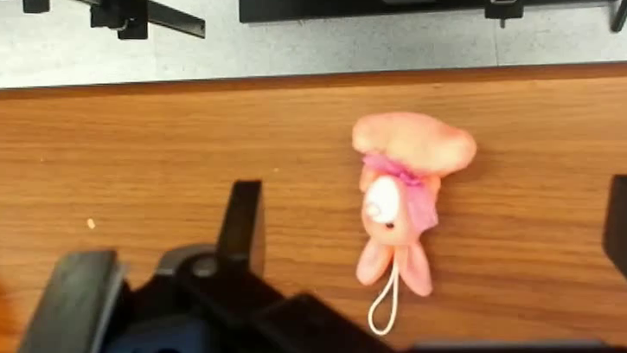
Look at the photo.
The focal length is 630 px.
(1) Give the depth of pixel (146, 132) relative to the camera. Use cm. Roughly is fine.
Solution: That's 36 centimeters.
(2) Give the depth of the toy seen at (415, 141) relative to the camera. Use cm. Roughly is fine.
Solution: That's 31 centimeters.
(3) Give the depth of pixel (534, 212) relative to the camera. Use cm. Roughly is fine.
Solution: That's 31 centimeters.
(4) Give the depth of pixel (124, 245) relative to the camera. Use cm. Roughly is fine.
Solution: That's 37 centimeters.
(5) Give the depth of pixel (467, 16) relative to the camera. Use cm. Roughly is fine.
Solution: That's 106 centimeters.
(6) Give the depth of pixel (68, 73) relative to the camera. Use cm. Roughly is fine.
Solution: That's 130 centimeters.
